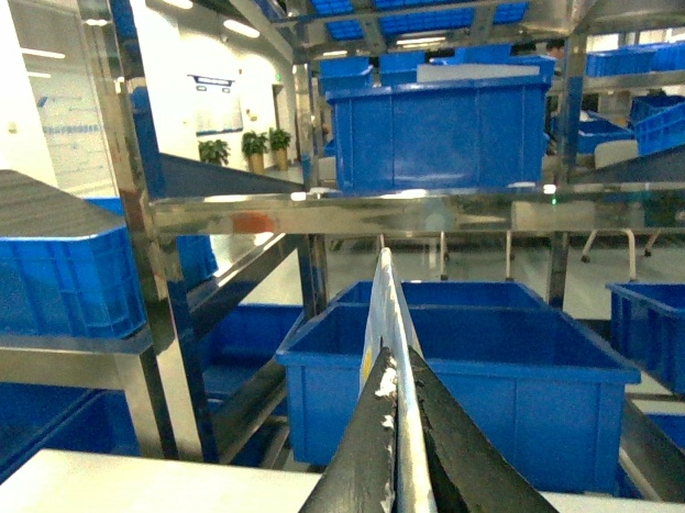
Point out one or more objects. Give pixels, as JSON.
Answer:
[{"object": "white table", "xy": [105, 483]}, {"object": "flower gift bag", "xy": [385, 298]}]

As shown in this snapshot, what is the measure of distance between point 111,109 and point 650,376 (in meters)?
1.12

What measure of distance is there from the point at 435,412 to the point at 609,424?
600mm

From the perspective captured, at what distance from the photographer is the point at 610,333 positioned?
111.9 centimetres

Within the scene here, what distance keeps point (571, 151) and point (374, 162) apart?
1.867ft

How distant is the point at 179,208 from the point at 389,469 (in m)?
0.49

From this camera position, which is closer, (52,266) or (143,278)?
(143,278)

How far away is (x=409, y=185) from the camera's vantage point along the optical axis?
0.74 meters

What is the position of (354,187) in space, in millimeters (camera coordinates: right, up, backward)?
(21, 119, -765)

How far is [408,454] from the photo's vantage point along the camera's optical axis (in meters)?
0.07

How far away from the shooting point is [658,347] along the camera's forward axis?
35.28 inches

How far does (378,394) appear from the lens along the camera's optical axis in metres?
0.08

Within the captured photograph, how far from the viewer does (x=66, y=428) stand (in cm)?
103.2

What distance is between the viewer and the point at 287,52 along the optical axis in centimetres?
102.5

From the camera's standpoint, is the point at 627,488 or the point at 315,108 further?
the point at 315,108

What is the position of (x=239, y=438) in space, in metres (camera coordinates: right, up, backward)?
(-0.177, -0.314, -0.763)

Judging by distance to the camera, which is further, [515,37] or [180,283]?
[515,37]

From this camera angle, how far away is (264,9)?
83.2 centimetres
